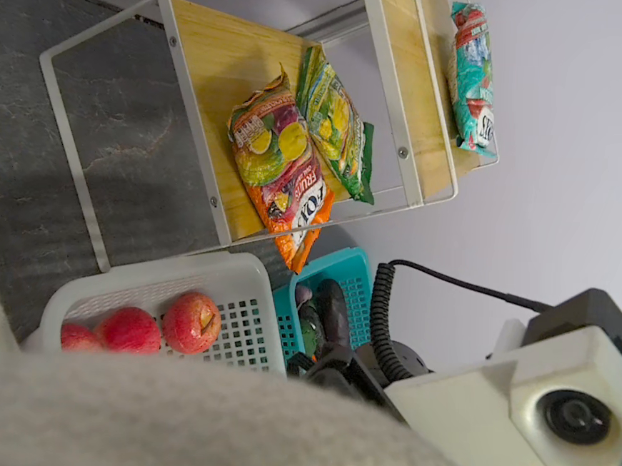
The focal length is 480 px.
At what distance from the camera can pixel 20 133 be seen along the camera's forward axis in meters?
0.452

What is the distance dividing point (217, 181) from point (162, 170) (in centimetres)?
20.1

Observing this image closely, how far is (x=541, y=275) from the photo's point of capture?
0.711 metres

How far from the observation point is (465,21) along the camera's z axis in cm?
45.7

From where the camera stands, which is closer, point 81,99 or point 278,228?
point 278,228

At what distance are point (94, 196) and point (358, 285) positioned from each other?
44.8 cm

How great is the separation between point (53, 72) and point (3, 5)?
0.062 meters

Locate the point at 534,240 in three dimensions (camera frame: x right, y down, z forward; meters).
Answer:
(0.341, 0.010, 0.709)

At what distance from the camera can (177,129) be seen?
62.4cm

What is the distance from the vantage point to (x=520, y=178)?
27.79 inches

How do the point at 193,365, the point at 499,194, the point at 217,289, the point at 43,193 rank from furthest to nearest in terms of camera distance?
the point at 499,194 → the point at 217,289 → the point at 43,193 → the point at 193,365

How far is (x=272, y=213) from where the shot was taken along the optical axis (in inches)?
17.69

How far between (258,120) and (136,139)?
7.86 inches

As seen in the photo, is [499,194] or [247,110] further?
[499,194]

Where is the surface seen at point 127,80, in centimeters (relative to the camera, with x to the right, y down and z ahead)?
(-20.8, -16.4, 56.9)

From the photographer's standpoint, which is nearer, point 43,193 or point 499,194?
point 43,193

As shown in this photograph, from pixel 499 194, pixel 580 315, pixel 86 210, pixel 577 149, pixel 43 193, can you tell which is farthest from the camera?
pixel 499 194

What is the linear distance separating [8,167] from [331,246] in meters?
0.529

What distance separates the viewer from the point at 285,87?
48.4 centimetres

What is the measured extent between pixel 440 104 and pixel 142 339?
13.31 inches

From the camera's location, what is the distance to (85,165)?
504 millimetres

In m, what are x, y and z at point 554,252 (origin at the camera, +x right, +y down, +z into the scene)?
(0.367, 0.027, 0.698)

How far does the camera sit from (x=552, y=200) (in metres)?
0.690
